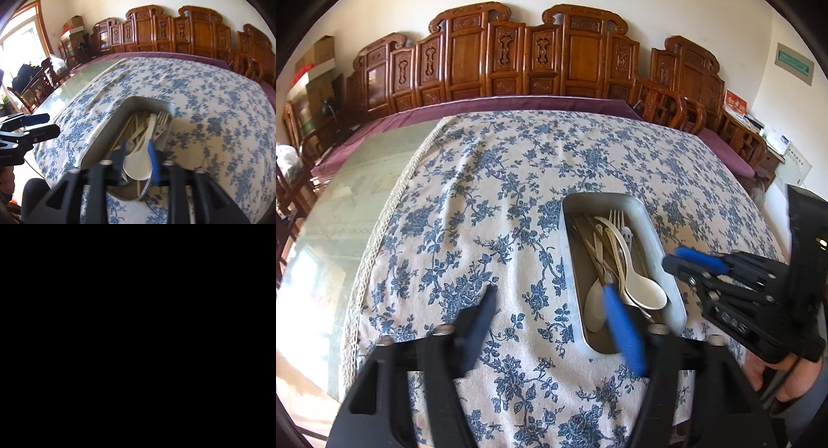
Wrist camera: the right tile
In this picture, how far from the camera is the spot at (679, 86)? Round it.
roughly 40in
In this picture, how far from the camera is the spot at (594, 82)? Round it.
roughly 41in
In this picture, how far from the camera is the flowered tablecloth near (517, 179)? Round it.
roughly 15in
In this picture, how far from the camera is the white rice spoon near (643, 293)? Round it.
roughly 9in
In this picture, how far from the camera is the spot at (454, 306)? Round it.
roughly 9in
In this picture, how far from the camera is the spot at (586, 156)? Round it.
roughly 18in
